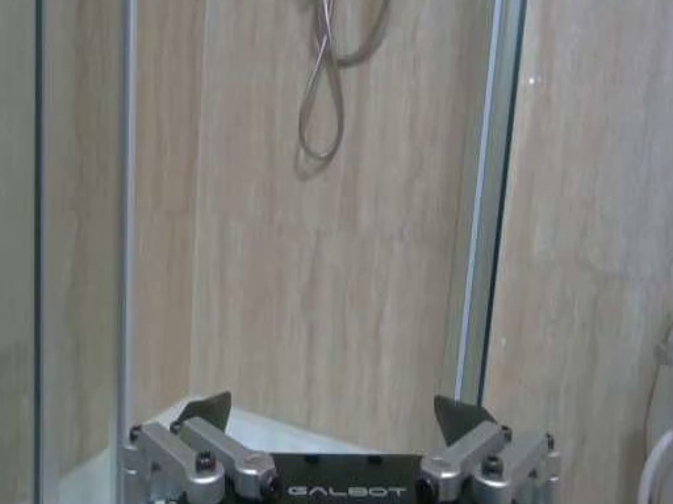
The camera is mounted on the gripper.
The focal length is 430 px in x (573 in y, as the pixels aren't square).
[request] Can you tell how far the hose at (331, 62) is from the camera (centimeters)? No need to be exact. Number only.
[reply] 116
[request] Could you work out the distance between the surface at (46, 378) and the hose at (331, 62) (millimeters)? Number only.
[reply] 882
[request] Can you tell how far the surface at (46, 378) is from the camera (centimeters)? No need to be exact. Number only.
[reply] 53
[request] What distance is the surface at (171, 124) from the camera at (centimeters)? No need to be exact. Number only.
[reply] 114
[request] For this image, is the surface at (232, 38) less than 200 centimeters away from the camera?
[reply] yes
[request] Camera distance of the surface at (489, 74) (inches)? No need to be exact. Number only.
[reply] 27
